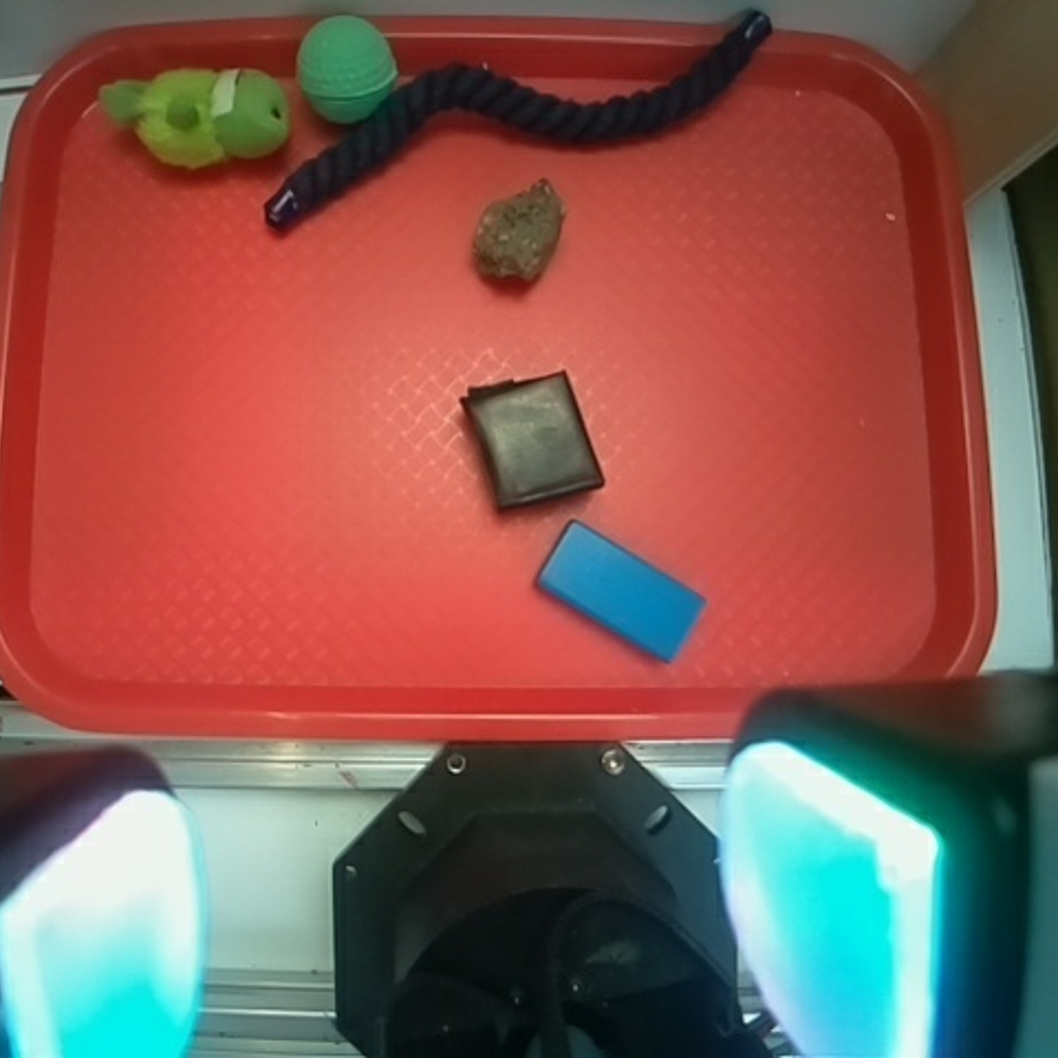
The physical width of the blue block at pixel [618, 587] comes out to 1.2 inches.
The width across the black block at pixel [532, 439] works out to 1.6 inches.
The real-world width of the rock is close to 1.6 inches.
Going straight from the tray at pixel [175, 505] to the blue block at pixel [618, 587] covers 7.0 inches.
In real life, the blue block at pixel [618, 587] is about 2.4 inches long.
